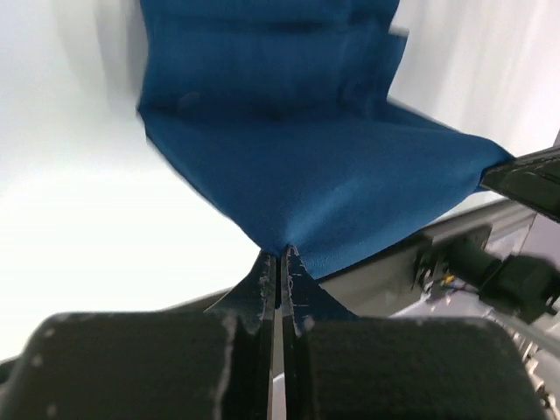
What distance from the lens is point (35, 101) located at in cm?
19.2

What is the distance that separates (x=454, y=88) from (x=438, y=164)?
0.233 meters

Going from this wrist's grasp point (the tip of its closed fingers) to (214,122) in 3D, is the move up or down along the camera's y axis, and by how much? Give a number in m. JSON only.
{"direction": "up", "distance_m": 0.073}

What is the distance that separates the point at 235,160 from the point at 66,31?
0.116 meters

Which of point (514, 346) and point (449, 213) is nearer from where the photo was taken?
point (514, 346)

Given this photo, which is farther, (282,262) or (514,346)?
(282,262)

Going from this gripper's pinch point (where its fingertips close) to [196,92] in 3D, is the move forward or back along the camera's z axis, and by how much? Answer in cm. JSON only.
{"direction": "forward", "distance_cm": 7.4}

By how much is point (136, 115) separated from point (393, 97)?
248mm

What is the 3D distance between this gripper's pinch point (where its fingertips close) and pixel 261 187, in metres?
0.033

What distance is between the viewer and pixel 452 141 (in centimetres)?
24.0

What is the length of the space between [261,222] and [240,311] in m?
0.070

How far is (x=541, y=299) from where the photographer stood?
455mm

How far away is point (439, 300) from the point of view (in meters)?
0.611

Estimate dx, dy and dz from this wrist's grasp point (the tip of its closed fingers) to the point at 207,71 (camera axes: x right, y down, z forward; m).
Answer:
(-0.044, -0.105, 0.070)

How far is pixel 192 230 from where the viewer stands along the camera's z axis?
0.282 meters

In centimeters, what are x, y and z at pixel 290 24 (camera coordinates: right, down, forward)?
(0.8, -12.8, 24.0)

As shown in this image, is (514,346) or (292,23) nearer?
(514,346)

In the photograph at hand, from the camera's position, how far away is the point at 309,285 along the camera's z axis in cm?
9.8

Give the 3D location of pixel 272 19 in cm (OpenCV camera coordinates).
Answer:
(-0.4, -12.6, 23.0)

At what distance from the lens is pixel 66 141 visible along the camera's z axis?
209 millimetres

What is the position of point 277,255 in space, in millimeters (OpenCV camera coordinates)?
(-1, 18, 129)

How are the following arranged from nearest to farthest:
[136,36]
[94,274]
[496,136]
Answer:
[136,36] < [94,274] < [496,136]

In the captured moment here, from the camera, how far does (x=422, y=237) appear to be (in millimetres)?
502

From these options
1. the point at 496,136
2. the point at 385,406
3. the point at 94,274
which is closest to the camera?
the point at 385,406

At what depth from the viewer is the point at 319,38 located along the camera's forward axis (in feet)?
0.833

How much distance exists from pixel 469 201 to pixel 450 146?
1.163ft

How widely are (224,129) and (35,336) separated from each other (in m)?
0.195
